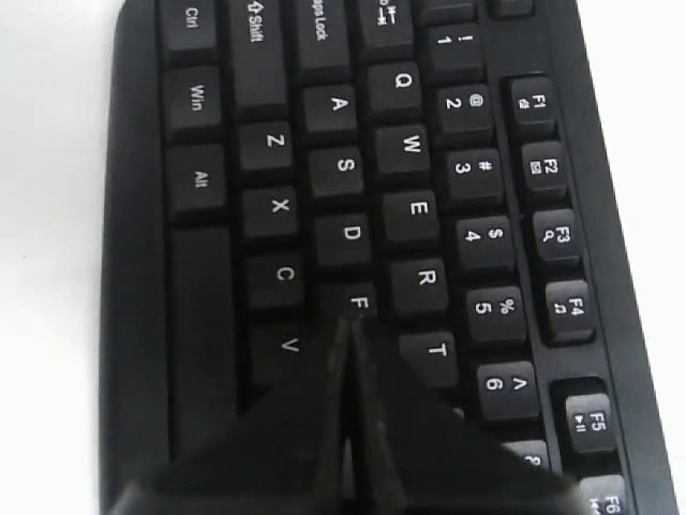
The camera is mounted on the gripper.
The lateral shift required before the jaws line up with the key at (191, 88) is 1.7 inches to the left.
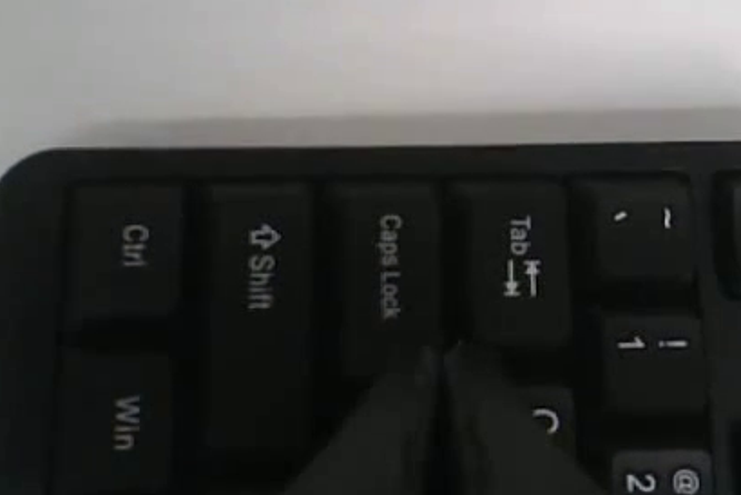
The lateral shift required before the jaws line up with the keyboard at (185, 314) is 1.4 inches to the left.
